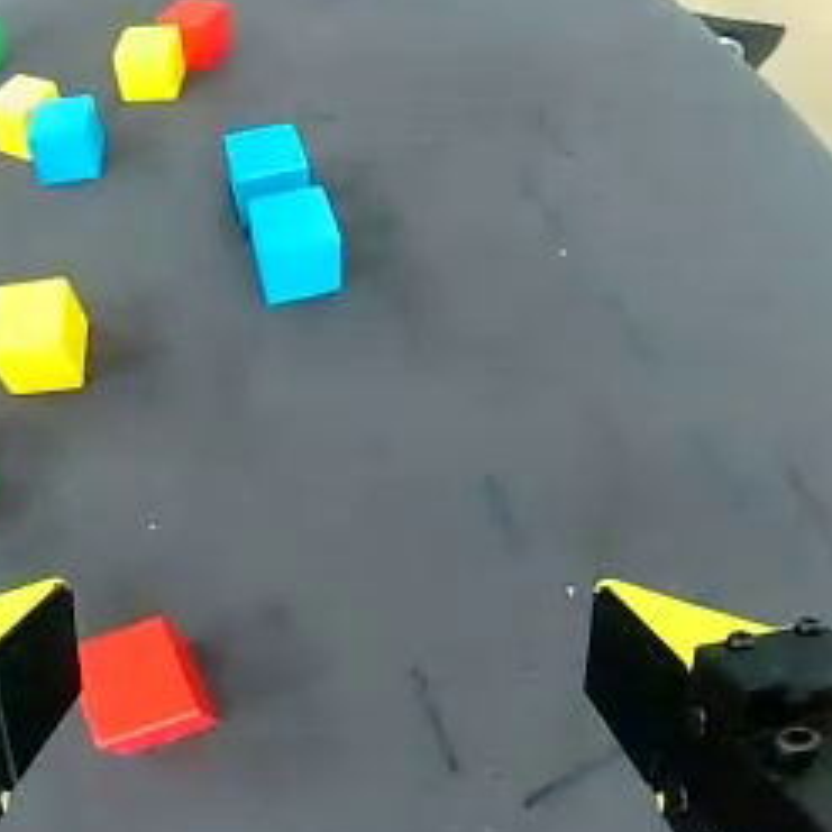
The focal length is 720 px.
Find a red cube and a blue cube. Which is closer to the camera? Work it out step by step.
Red cube: pixel (146, 695), depth ≈ 16.4 cm
Blue cube: pixel (294, 234), depth ≈ 25.7 cm
Compare the depths: 16.4 < 25.7
Closer: red cube
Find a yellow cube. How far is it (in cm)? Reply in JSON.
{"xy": [35, 331], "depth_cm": 23.1}
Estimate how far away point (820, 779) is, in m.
0.05
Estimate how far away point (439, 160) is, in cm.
32.7
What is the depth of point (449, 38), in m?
0.39
